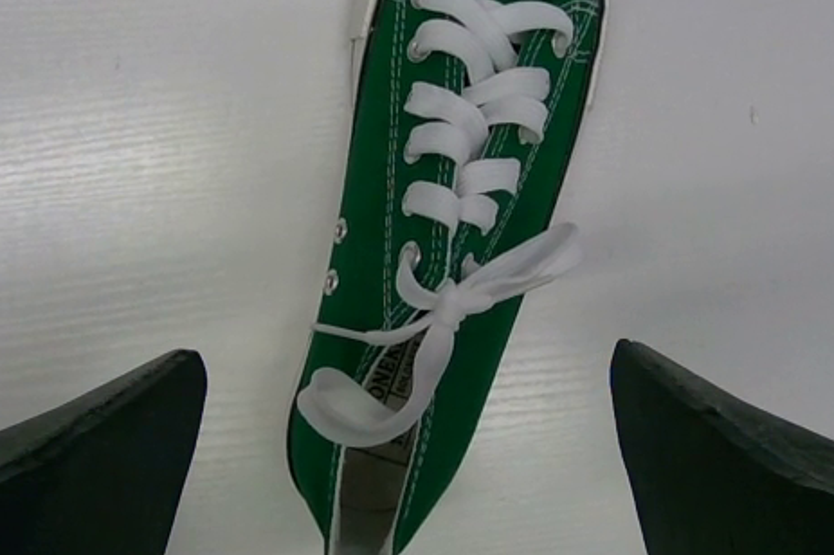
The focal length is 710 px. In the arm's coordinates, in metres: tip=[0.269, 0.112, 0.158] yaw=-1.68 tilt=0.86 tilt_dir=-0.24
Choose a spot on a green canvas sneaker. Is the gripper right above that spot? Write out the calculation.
Green canvas sneaker: at (476, 42)
Spot straight below the gripper: (386, 336)
Offset right in the image ~ 0.030 m
Offset up in the image ~ 0.089 m
Image right, in the arm's axes = (cos(yaw), sin(yaw)) = (cos(-1.68), sin(-1.68)) = (-0.109, -0.994)
Image up, in the arm's axes = (-sin(yaw), cos(yaw)) = (0.994, -0.109)
Move = offset right * image right + offset up * image up = 0.030 * (-0.109, -0.994) + 0.089 * (0.994, -0.109) = (0.085, -0.040) m
New position = tip + move = (0.269, 0.112) + (0.085, -0.040) = (0.354, 0.072) m
Length of the move = sqrt(0.085**2 + (-0.040)**2) = 0.094 m
Lined up (within 0.02 m)? 0.094 >= 0.02, so no
